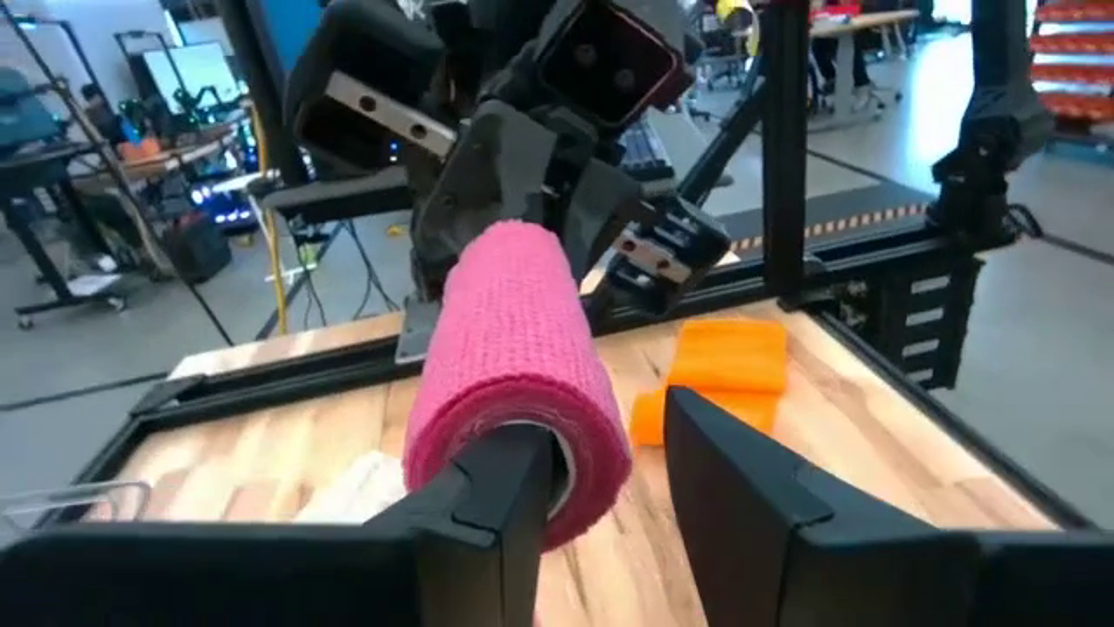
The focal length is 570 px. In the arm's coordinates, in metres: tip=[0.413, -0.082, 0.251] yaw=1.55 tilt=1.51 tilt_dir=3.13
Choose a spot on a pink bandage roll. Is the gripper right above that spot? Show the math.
Pink bandage roll: at (514, 377)
Where the gripper would land: (614, 417)
Offset right in the picture ≈ -0.016 m
Offset up in the picture ≈ -0.008 m (measured in the arm's xy plane; from this camera angle, the point appears above the landing spot)
Picture right, in the arm's axes = (cos(yaw), sin(yaw)) = (cos(1.55), sin(1.55)) = (0.021, 1.000)
Picture up, in the arm's axes = (-sin(yaw), cos(yaw)) = (-1.000, 0.021)
Move = offset right · picture right + offset up · picture up = -0.016 · (0.021, 1.000) + (-0.008) · (-1.000, 0.021) = (0.008, -0.016) m
Goal = tip + move = (0.413, -0.082) + (0.008, -0.016) = (0.421, -0.098) m
Distance to move = √(0.008² + (-0.016)²) = 0.018 m
Lined up (within 0.02 m)? 0.018 < 0.02, so yes
